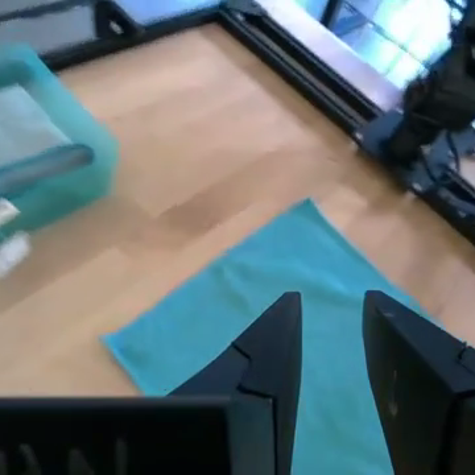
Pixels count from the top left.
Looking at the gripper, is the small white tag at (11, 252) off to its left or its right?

Left

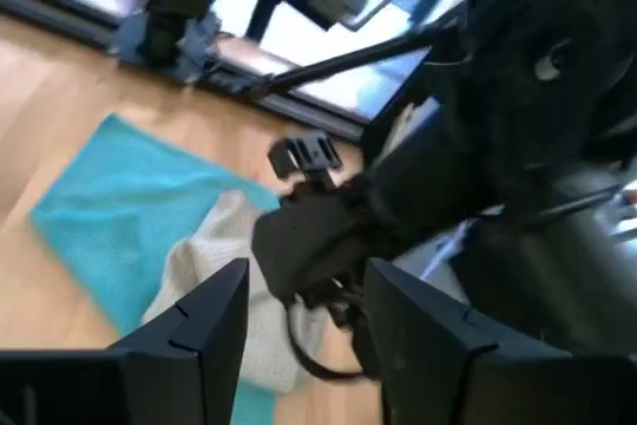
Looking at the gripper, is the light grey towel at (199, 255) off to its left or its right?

Left

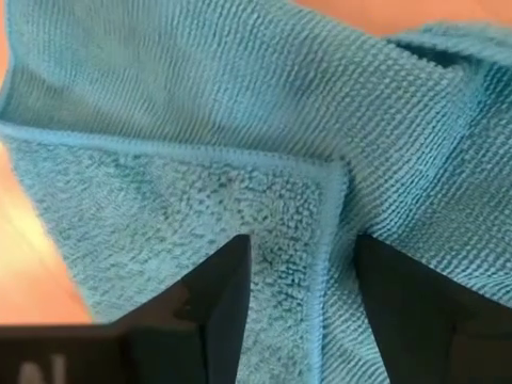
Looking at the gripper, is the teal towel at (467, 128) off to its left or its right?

Right

